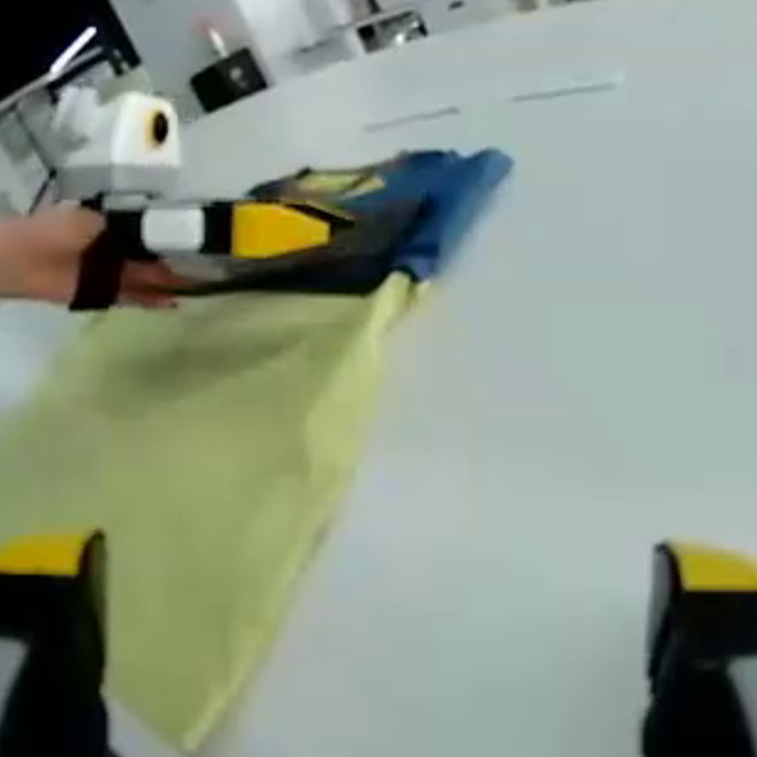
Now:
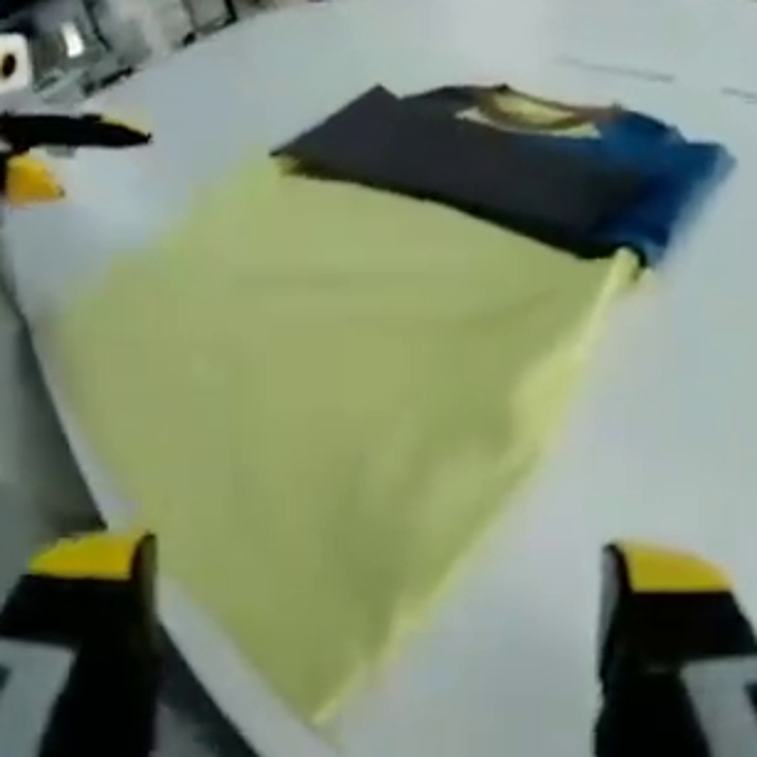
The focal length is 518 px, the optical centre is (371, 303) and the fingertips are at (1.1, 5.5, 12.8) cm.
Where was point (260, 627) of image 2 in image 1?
[135, 676]
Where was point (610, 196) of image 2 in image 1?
[389, 233]
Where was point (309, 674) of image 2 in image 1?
[178, 707]
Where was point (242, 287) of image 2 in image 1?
[95, 408]
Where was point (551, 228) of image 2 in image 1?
[336, 279]
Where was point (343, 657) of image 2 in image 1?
[203, 685]
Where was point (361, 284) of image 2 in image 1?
[184, 379]
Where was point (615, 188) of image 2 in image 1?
[394, 225]
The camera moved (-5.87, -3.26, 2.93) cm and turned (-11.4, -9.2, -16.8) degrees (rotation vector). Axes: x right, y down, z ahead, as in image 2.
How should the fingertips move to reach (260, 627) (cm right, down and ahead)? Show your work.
Match in image 1: (135, 676)
Lens distortion: too large to triangulate
Depth by eye ≈ 15.8 cm
Right of the camera ≈ -4.0 cm
Down from the camera ≈ 11.7 cm
From the fingertips = (right, down, depth) - fingertips = (-4.0, 11.7, 15.8) - (1.1, 5.5, 12.8) = (-5.1, 6.2, 3.0) cm
Would the fingertips close on that exact spot? no
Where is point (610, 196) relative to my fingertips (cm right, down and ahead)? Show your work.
Match in image 1: (389, 233)
Lens distortion: too large to triangulate
Depth by eye ≈ 28.6 cm
Right of the camera ≈ 14.5 cm
Down from the camera ≈ -6.5 cm
From the fingertips = (right, down, depth) - fingertips = (14.5, -6.5, 28.6) - (1.1, 5.5, 12.8) = (13.4, -12.0, 15.8) cm
Would the fingertips close on that exact spot? no
